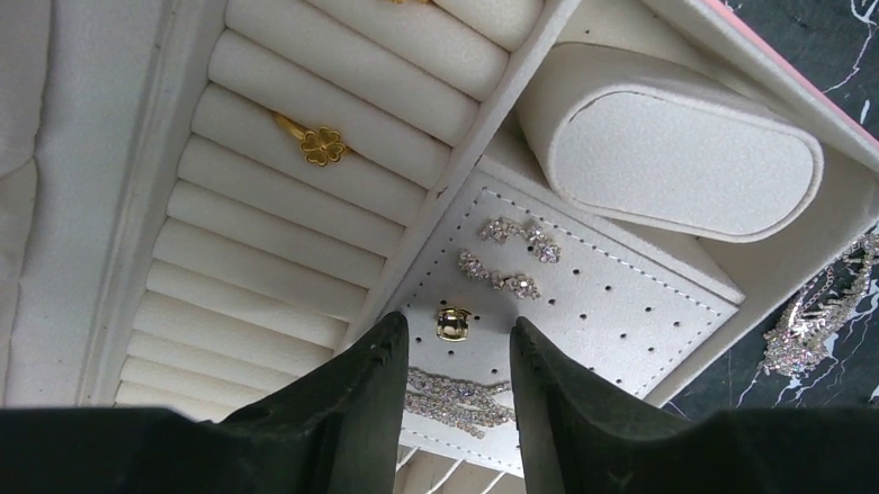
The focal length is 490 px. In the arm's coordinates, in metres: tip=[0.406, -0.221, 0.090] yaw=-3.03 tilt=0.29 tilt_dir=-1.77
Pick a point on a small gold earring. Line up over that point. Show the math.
Small gold earring: pixel (453, 322)
Spot straight below the gripper: (457, 324)
Offset right in the picture ≈ -0.002 m
Offset up in the picture ≈ 0.003 m
Picture right, in the arm's axes = (cos(yaw), sin(yaw)) = (cos(-3.03), sin(-3.03)) = (-0.994, -0.111)
Picture up, in the arm's axes = (-sin(yaw), cos(yaw)) = (0.111, -0.994)
Move = offset right · picture right + offset up · picture up = -0.002 · (-0.994, -0.111) + 0.003 · (0.111, -0.994) = (0.002, -0.003) m
New position = tip + move = (0.406, -0.221) + (0.002, -0.003) = (0.408, -0.224) m
Distance to move = √(0.002² + (-0.003)²) = 0.004 m
Lined up to begin with (within 0.02 m)? 0.004 < 0.02, so yes
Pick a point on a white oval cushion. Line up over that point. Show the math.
White oval cushion: pixel (672, 151)
Spot straight below the gripper: (457, 324)
Offset right in the picture ≈ 0.050 m
Offset up in the picture ≈ 0.058 m
Picture right, in the arm's axes = (cos(yaw), sin(yaw)) = (cos(-3.03), sin(-3.03)) = (-0.994, -0.111)
Picture up, in the arm's axes = (-sin(yaw), cos(yaw)) = (0.111, -0.994)
Move = offset right · picture right + offset up · picture up = 0.050 · (-0.994, -0.111) + 0.058 · (0.111, -0.994) = (-0.043, -0.063) m
New position = tip + move = (0.406, -0.221) + (-0.043, -0.063) = (0.363, -0.284) m
Distance to move = √((-0.043)² + (-0.063)²) = 0.076 m
Lined up to begin with (within 0.02 m)? 0.076 ≥ 0.02, so no
